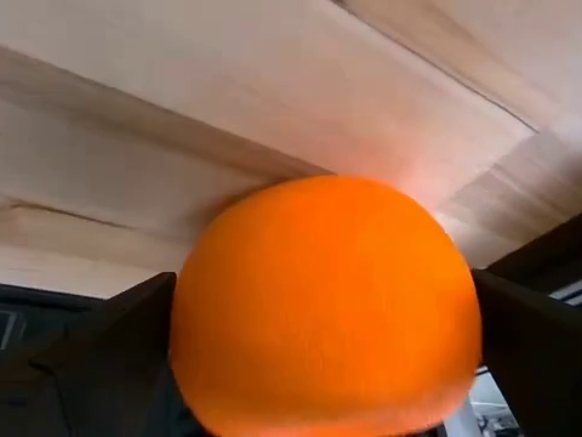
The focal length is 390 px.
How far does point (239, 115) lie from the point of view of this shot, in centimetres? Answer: Around 8.5 centimetres.
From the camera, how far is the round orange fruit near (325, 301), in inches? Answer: 3.2 inches or so.
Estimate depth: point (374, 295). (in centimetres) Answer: It's about 8.1 centimetres away.
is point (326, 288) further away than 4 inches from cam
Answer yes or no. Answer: no
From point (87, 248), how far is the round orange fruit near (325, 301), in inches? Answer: It comes to 3.1 inches.
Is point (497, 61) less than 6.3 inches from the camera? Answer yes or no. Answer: yes
